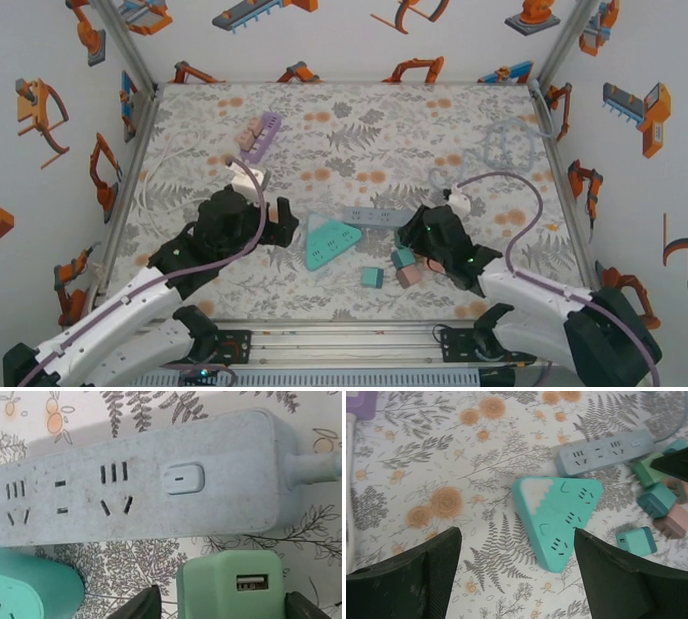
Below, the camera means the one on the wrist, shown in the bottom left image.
The straight-line distance between the gripper tips and the grey power strip at pixel 132,488 is 6.0 centimetres.
The left/right gap between the gripper fingers and the green USB plug at pixel 232,612 measures 0.4 centimetres to the right.
